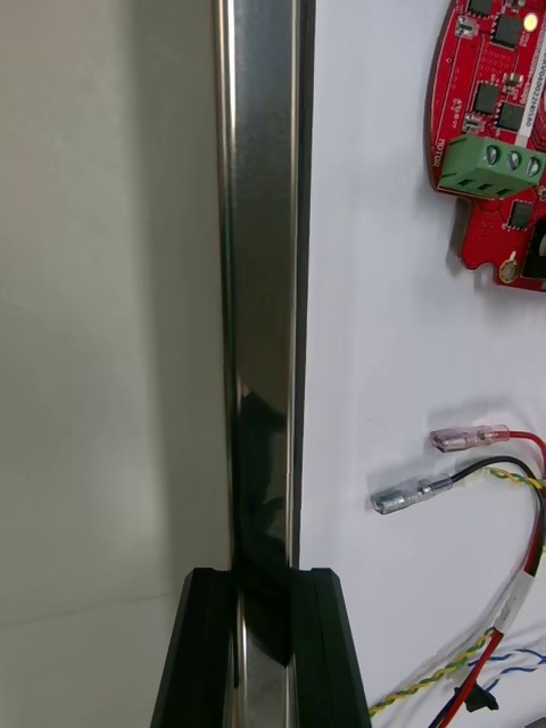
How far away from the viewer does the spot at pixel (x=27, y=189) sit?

0.105 m

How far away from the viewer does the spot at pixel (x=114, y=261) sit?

0.116 m

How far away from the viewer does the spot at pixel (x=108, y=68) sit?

0.103 m

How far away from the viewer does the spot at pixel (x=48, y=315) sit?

0.115 m

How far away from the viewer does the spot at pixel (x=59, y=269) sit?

0.113 m

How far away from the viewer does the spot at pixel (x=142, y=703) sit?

0.164 m

